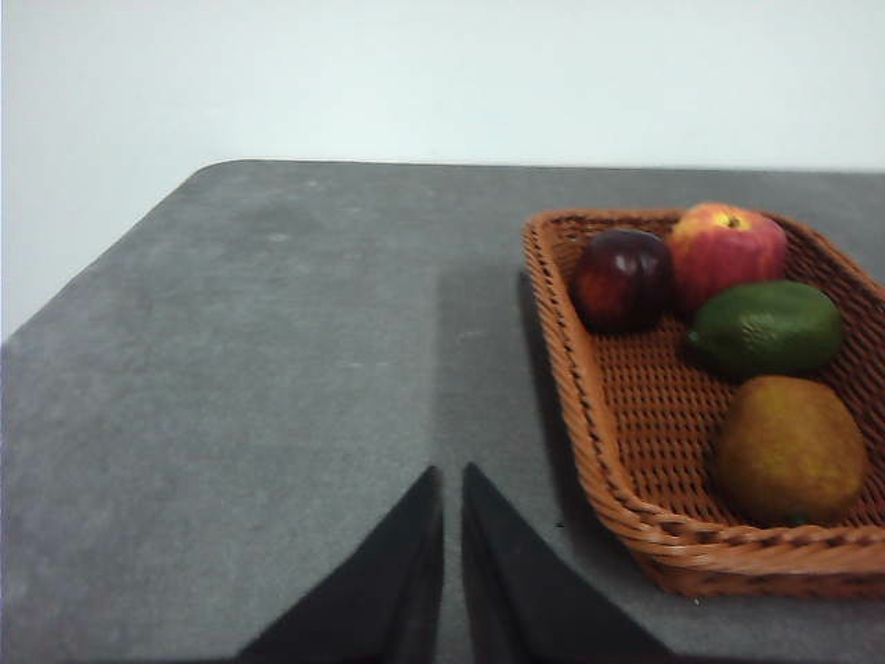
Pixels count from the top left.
<question>What depth does the camera see the green fruit near column 765, row 328 at?
A) 73 millimeters B) 121 millimeters C) 202 millimeters D) 338 millimeters</question>
<answer>D) 338 millimeters</answer>
<question>For my lab report, what is the width of the dark purple fruit near column 622, row 278?
A) 29 millimeters B) 59 millimeters</question>
<answer>B) 59 millimeters</answer>
<question>Identify whichever of the dark purple fruit near column 622, row 278 and the wicker basket near column 609, row 455 lies farther from the camera.
A) the wicker basket B) the dark purple fruit</question>
<answer>B) the dark purple fruit</answer>
<question>What is the direct line distance between the green fruit near column 765, row 328 and the red fruit near column 728, row 249?
A) 122 millimeters B) 30 millimeters C) 15 millimeters D) 61 millimeters</question>
<answer>D) 61 millimeters</answer>
<question>Measure the dark purple fruit near column 622, row 278 to the wicker basket near column 609, row 455, straight line.
A) 164 millimeters B) 285 millimeters</question>
<answer>A) 164 millimeters</answer>
<question>Find the depth of the yellowish fruit near column 790, row 450.
A) 767 millimeters B) 371 millimeters C) 258 millimeters D) 534 millimeters</question>
<answer>C) 258 millimeters</answer>
